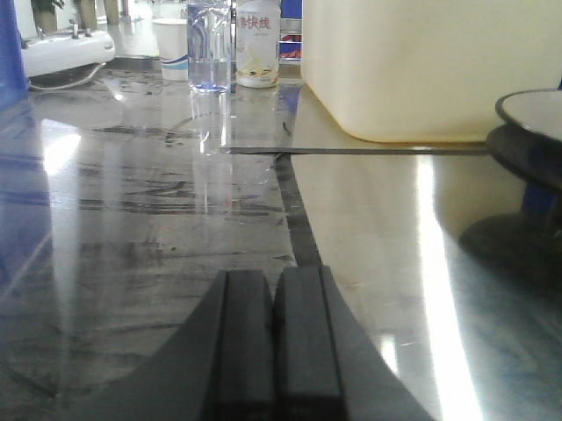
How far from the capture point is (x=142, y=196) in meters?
0.318

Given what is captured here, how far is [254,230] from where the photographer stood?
0.925 feet

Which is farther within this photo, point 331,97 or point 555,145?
point 331,97

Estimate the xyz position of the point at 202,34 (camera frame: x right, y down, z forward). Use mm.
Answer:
(-88, -203, 558)

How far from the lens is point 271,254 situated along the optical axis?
0.257 meters

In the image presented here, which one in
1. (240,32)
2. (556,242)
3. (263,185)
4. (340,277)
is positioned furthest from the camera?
(240,32)

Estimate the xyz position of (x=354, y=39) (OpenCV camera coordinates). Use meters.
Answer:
(0.079, -0.144, 0.408)

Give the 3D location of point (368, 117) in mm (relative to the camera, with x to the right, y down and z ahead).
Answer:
(97, -73, 426)

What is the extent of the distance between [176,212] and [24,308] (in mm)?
113

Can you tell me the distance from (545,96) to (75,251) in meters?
0.365

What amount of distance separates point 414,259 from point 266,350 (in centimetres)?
19.9

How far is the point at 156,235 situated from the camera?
0.891 ft

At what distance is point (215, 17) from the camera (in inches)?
21.52

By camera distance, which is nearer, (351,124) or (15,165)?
(15,165)

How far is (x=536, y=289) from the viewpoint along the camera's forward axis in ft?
0.778

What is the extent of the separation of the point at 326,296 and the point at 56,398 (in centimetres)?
13.0

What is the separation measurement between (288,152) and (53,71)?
1.179ft

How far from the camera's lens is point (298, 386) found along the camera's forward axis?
0.231 feet

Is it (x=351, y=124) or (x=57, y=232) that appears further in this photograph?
(x=351, y=124)

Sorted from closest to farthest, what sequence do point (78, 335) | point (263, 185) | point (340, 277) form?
point (78, 335)
point (340, 277)
point (263, 185)

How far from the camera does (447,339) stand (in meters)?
0.201

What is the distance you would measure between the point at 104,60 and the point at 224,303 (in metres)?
0.590

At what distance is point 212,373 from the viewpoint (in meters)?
0.072
